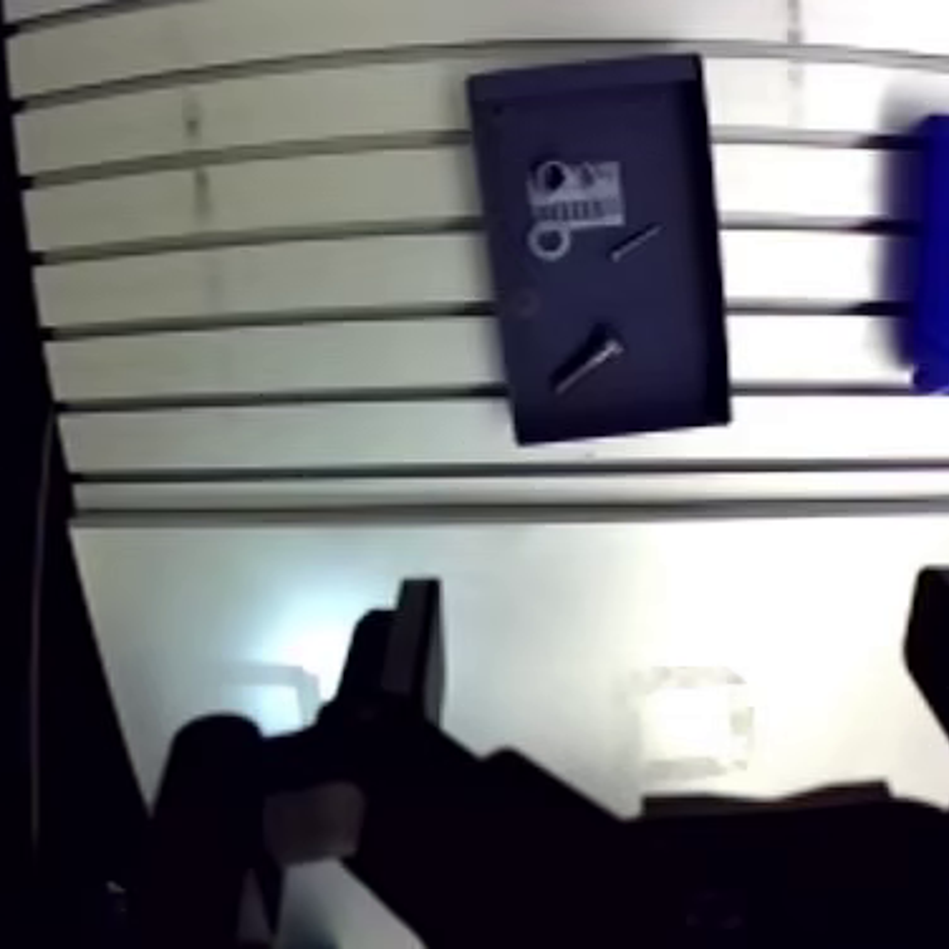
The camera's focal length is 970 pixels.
Q: 9.8 cm wide hole, the shallow dark rectangular tray seen at (576, 117) pass or not
(Y/N)
A: N.
